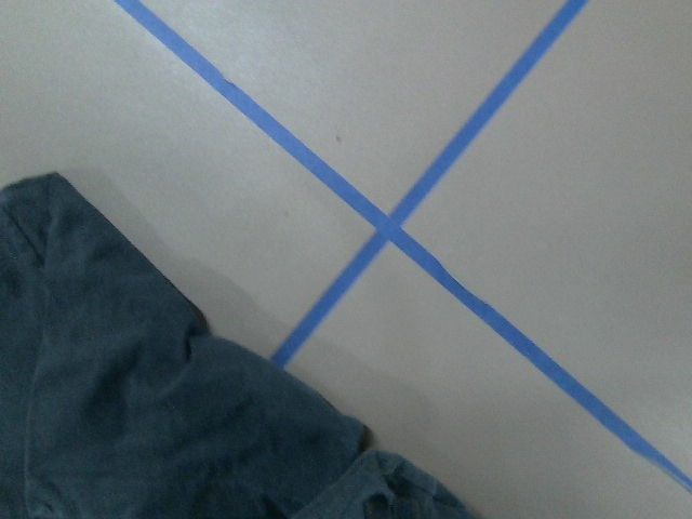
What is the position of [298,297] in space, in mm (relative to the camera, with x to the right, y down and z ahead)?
(-29, 24, 300)

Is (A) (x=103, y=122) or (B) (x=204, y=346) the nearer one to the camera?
(B) (x=204, y=346)

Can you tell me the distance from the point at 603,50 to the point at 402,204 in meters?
0.15

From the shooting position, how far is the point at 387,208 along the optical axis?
0.981 ft

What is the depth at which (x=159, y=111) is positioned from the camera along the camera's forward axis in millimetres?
304

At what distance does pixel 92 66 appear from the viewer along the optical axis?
306 millimetres

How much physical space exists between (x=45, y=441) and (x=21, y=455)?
0.02 metres

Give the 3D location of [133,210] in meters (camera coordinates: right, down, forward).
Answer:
(-0.130, -0.029, 0.304)

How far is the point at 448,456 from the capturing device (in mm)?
297

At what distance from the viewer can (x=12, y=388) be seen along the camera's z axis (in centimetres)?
29.4

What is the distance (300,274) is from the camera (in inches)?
11.83

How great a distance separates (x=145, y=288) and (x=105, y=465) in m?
0.10

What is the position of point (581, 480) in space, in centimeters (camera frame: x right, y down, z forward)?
(13.8, 13.2, 29.5)

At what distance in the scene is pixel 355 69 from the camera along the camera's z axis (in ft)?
0.98

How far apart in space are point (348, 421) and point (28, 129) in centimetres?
26.4

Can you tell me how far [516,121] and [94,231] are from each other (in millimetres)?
258

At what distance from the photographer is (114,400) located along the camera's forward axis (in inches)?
11.21

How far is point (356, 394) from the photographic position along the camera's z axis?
29.9cm

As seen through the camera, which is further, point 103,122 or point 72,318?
point 103,122

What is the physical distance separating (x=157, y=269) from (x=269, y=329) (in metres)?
0.08
